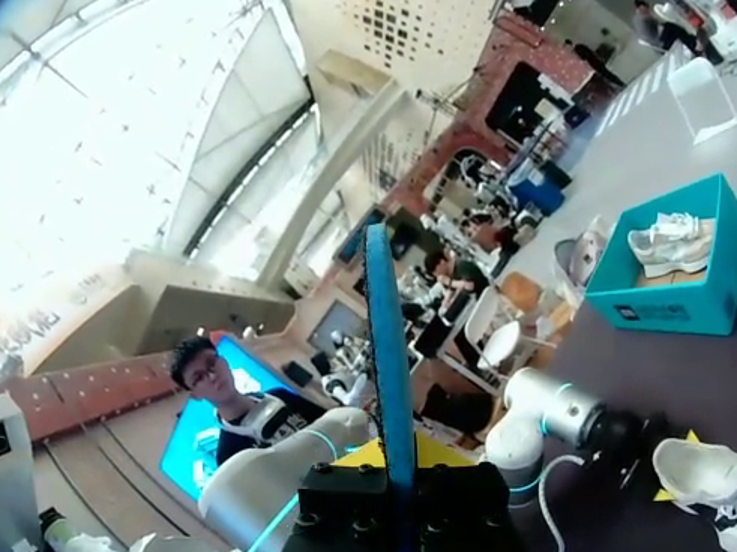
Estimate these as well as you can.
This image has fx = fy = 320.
Compare the depth of the surface at (505, 318) and the surface at (249, 267). Which is farther?
Answer: surface at (249, 267)
I want to know how far the surface at (505, 318) is from the surface at (230, 119). (in centimeters) Number only.
Answer: 642
How far is the surface at (333, 311) from the surface at (249, 267) (centimeters)? Number only.
Answer: 241
Which is closest to the camera between the surface at (473, 329) and the surface at (333, 311)?
Answer: surface at (473, 329)
